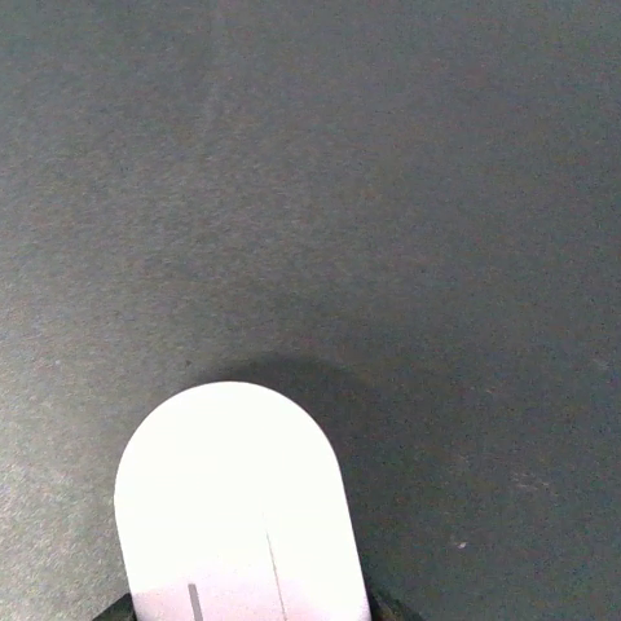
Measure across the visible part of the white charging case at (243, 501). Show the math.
True span: about 3.7 cm
Edges: (114, 501), (347, 501)
Span in the image = 347 - 114 = 233 px
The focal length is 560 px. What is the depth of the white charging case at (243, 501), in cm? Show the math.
Distance from the camera = focal length * true span / span in the image = 560 * 3.7 / 233 = 8.9 cm
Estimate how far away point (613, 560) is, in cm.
10.9
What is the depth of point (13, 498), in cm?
11.0
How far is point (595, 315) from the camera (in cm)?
11.1
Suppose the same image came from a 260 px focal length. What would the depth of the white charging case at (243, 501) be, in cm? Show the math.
Distance from the camera = focal length * true span / span in the image = 260 * 3.7 / 233 = 4.1 cm
